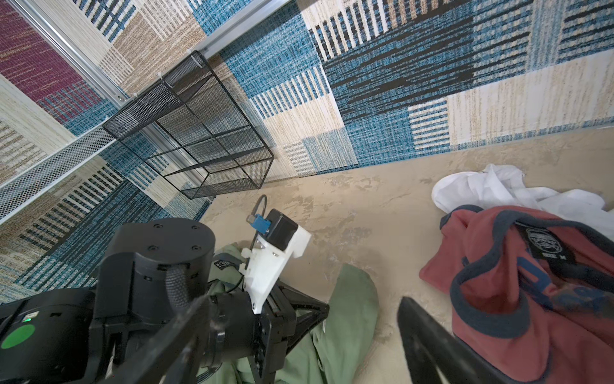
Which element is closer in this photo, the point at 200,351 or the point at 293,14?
the point at 200,351

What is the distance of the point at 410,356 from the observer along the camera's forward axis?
0.280 ft

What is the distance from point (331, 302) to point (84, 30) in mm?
835

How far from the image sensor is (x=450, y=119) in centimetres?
44.6

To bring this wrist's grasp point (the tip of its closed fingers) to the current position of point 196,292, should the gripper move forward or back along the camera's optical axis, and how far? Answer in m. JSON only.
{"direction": "forward", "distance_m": 0.067}

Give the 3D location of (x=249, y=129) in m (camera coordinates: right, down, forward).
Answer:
(-0.155, -0.160, 0.619)

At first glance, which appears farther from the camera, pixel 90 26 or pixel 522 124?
pixel 90 26

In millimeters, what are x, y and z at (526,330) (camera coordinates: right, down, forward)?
(171, 101, 165)

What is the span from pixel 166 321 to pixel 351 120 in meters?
0.484

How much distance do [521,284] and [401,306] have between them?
17.9 centimetres

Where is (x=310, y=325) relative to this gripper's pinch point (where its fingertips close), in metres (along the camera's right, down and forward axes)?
(0.010, 0.102, 0.164)

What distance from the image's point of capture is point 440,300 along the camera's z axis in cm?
30.0

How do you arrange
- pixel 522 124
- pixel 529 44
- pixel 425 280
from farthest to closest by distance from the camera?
pixel 522 124 → pixel 529 44 → pixel 425 280

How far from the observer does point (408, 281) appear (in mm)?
335

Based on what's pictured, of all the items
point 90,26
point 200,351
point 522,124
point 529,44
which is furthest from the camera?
point 90,26

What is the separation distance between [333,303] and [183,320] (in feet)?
0.796

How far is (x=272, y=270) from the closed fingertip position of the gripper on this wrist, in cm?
13.3

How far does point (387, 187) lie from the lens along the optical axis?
476 millimetres

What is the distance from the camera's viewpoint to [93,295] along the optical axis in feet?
0.607

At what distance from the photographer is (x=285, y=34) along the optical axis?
43.1 cm

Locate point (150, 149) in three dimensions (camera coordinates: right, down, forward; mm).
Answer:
(-536, -131, 756)

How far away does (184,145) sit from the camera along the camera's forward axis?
2.379ft

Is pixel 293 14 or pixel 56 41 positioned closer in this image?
pixel 293 14

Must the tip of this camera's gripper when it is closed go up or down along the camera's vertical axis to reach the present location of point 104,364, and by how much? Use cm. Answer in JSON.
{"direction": "down", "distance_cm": 6.1}

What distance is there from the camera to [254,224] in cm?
22.0

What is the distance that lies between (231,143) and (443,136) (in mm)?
571

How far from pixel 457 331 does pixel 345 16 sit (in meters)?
0.453
